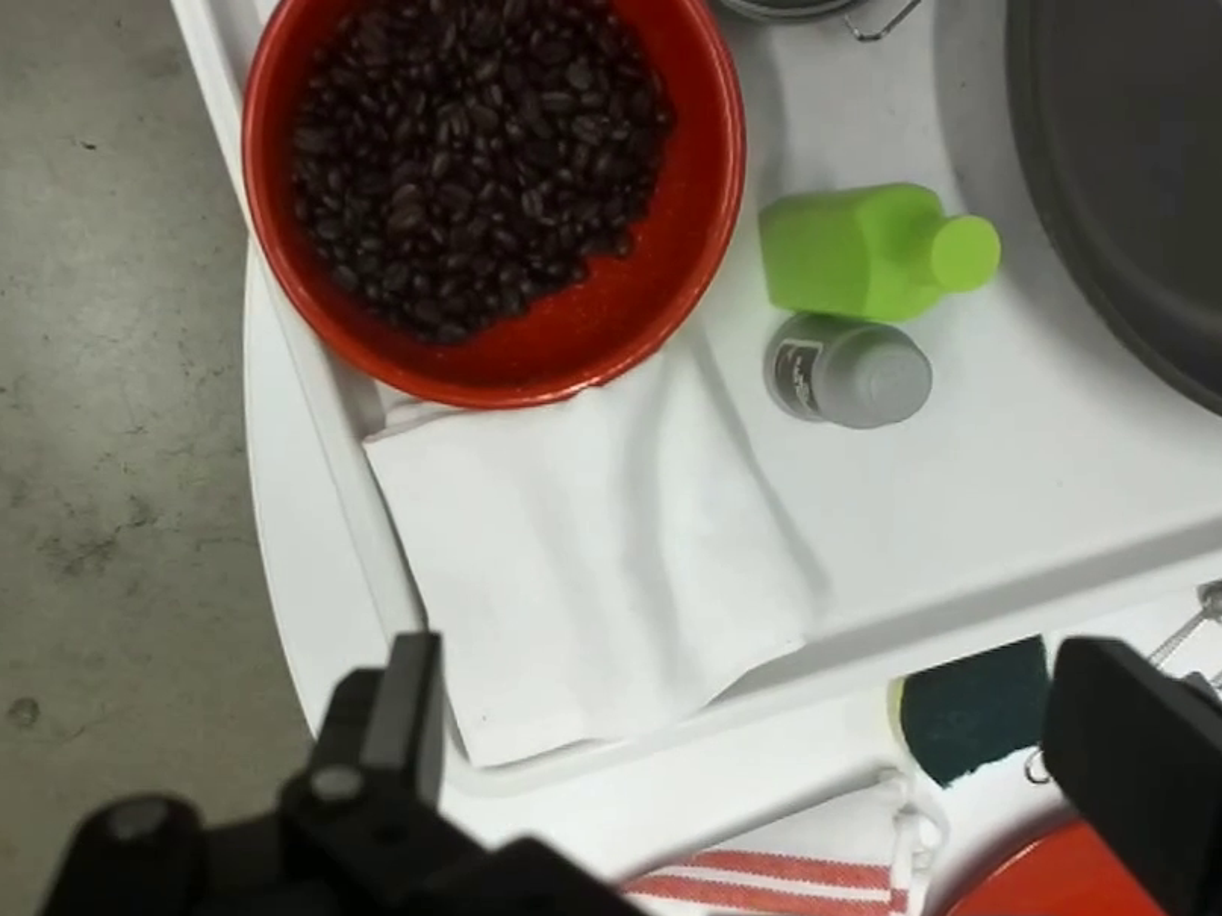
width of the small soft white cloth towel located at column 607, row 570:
14.3 centimeters
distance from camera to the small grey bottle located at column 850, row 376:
37.7 centimeters
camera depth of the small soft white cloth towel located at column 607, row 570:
42.9 centimeters
